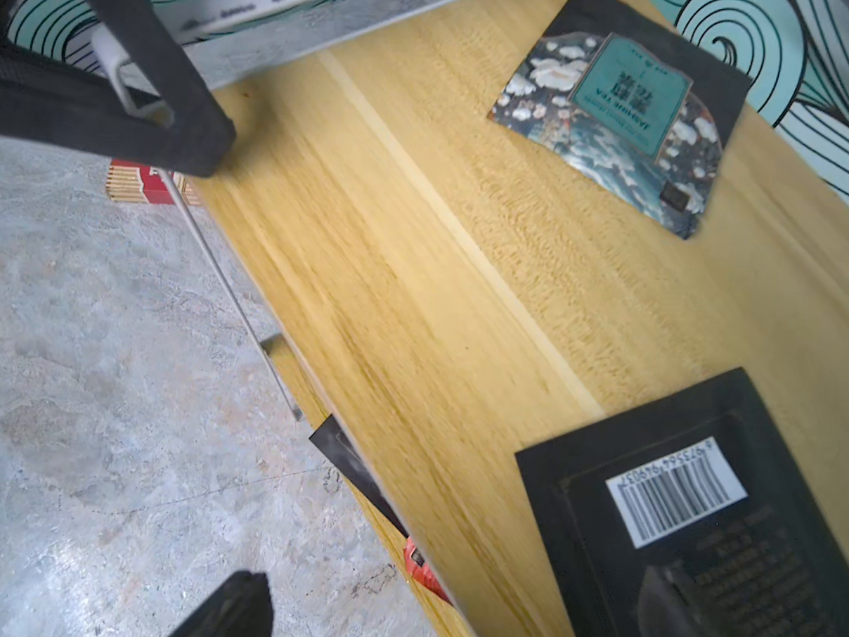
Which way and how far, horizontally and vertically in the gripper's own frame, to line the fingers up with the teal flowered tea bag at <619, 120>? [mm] right by 59 mm, up by 73 mm
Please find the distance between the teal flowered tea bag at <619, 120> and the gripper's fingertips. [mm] around 151 mm
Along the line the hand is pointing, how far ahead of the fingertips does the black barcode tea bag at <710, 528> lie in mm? around 25 mm
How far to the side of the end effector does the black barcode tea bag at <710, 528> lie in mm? right by 67 mm
